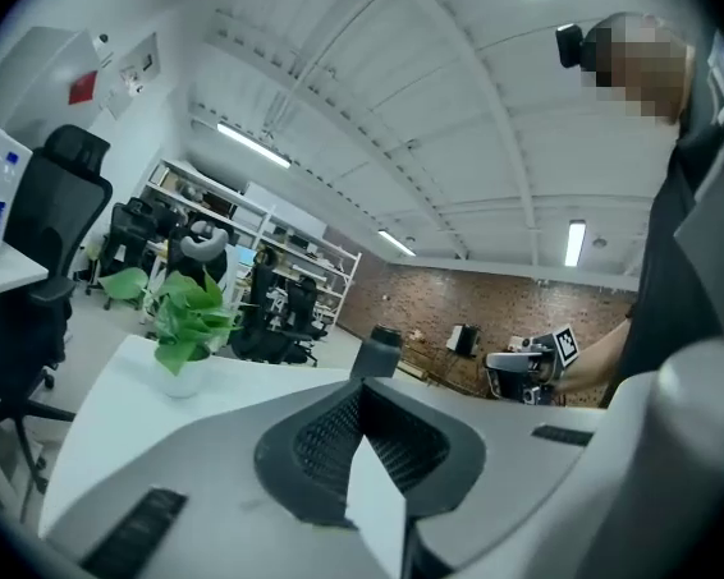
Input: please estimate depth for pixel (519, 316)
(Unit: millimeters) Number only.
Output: 3094
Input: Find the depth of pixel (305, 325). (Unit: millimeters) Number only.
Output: 2241
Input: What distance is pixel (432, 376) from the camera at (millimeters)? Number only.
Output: 3807
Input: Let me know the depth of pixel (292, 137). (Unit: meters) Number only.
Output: 2.276
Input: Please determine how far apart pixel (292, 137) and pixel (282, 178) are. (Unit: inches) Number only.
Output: 42.2
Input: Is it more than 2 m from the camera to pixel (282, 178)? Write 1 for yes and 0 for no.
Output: 1
